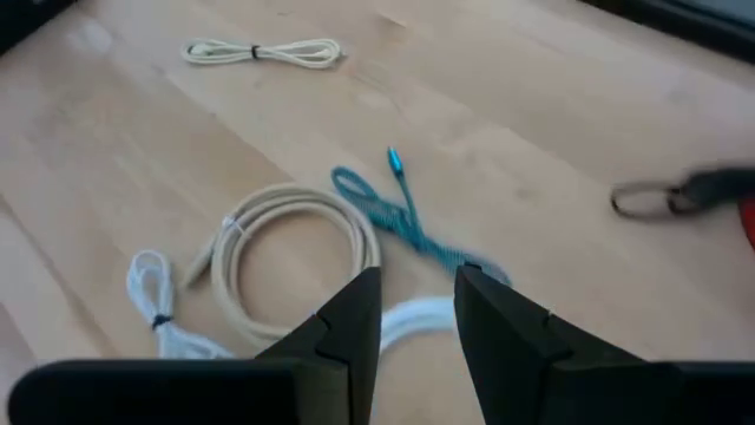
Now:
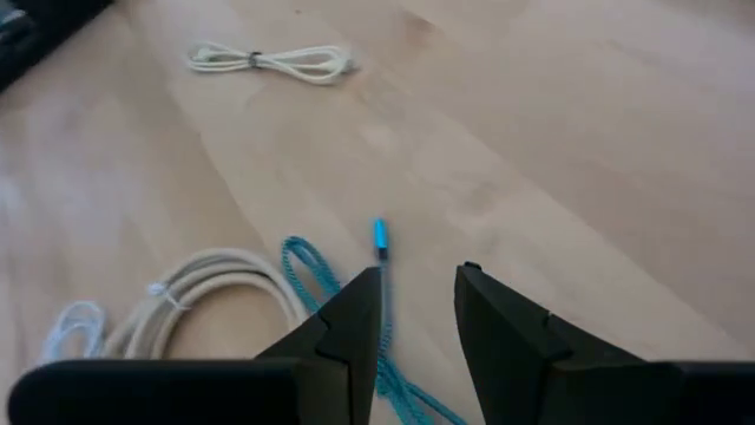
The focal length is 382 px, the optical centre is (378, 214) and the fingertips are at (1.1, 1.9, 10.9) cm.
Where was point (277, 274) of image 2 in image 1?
[330, 196]
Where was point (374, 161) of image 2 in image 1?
[376, 117]
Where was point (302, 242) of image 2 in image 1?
[345, 169]
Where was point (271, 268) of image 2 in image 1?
[326, 191]
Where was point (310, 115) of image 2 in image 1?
[317, 91]
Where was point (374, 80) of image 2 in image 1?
[362, 64]
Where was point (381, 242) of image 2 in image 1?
[398, 163]
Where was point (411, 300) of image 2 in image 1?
[426, 197]
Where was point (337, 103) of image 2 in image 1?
[335, 81]
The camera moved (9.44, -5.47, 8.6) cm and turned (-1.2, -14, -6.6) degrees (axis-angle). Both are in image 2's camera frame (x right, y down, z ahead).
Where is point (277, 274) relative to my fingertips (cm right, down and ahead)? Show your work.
Match in image 1: (330, 196)
Lens distortion: small
Without the rotation = (330, 196) rotated by (1.2, 14, 6.6) degrees = (426, 188)
Disparity in x = 426 - 277 = 149 px
Pixels from centre = 426 - 378 = 48 px
Depth = (focal length * move right - pixels from centre * move ahead) / disparity = (382 * 9.44 - 48 * 8.6) / 149 = (3606.08 - 412.8) / 149 = 3193.28 / 149 = 21.4 cm
Right of the camera = (x - centre x) * depth / focal length = (277 - 378) * 21.4 / 382 = -5.7 cm
Down from the camera = (y - centre y) * depth / focal length = (274 - 214) * 21.4 / 382 = 3.4 cm
Offset = (right, down, depth) - fingertips = (-5.7, 3.4, 21.4) - (1.1, 1.9, 10.9) = (-6.8, 1.5, 10.5) cm
Would the fingertips close on that exact spot? no
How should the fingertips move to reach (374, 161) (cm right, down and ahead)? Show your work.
Match in image 1: (376, 117)
Lens distortion: small
Without the rotation = (376, 117) rotated by (1.2, 14, 6.6) degrees = (483, 111)
Disparity in x = 483 - 374 = 109 px
Pixels from centre = 483 - 378 = 105 px
Depth = (focal length * move right - pixels from centre * move ahead) / disparity = (382 * 9.44 - 105 * 8.6) / 109 = (3606.08 - 903) / 109 = 2703.08 / 109 = 24.8 cm
Right of the camera = (x - centre x) * depth / focal length = (374 - 378) * 24.8 / 382 = -0.3 cm
Down from the camera = (y - centre y) * depth / focal length = (161 - 214) * 24.8 / 382 = -3.4 cm
Offset = (right, down, depth) - fingertips = (-0.3, -3.4, 24.8) - (1.1, 1.9, 10.9) = (-1.4, -5.3, 13.9) cm
Would the fingertips close on that exact spot? no
